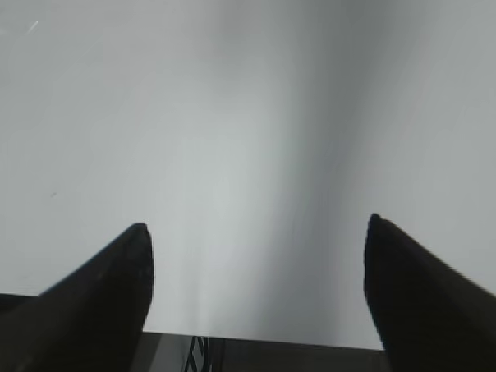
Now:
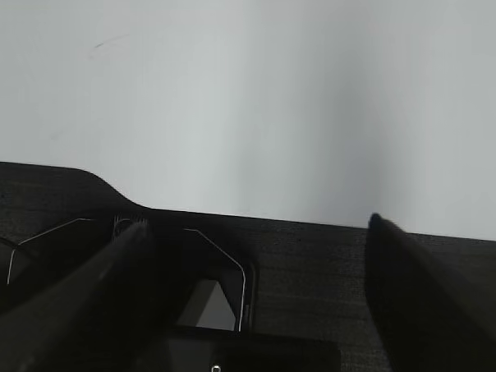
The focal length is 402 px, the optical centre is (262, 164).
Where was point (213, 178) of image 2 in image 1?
[184, 310]
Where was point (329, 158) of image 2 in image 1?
[294, 292]
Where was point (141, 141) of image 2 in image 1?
hidden
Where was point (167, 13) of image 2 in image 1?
[126, 158]
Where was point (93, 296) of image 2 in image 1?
on the gripper
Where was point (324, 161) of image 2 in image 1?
[289, 295]
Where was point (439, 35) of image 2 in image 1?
[410, 183]
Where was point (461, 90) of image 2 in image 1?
[425, 235]
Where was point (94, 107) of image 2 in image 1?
[60, 250]
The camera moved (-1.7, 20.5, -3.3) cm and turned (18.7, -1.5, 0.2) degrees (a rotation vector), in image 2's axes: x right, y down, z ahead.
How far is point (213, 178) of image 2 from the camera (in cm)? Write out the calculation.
Match in image 1: (184, 310)
Lens distortion: small
Without the rotation = (184, 310) rotated by (-18.7, 1.5, -0.2) degrees = (181, 485)
Parallax in y = 485 − 178 = 307 px
Pixels from centre = 485 − 164 = 321 px
Depth = (focal length × move down − pixels from centre × move ahead) ÷ parallax = (402 × 20.5 − 321 × (-3.3)) ÷ 307 = (8241 − (-1059.3)) ÷ 307 = 9300.3 ÷ 307 = 30.3 cm
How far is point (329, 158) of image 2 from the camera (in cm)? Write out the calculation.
Match in image 1: (294, 292)
Lens distortion: small
Without the rotation = (294, 292) rotated by (-18.7, 1.5, -0.2) degrees = (312, 460)
Parallax in y = 460 − 158 = 302 px
Pixels from centre = 460 − 164 = 296 px
Depth = (focal length × move down − pixels from centre × move ahead) ÷ parallax = (402 × 20.5 − 296 × (-3.3)) ÷ 302 = (8241 − (-976.8)) ÷ 302 = 9217.8 ÷ 302 = 30.5 cm
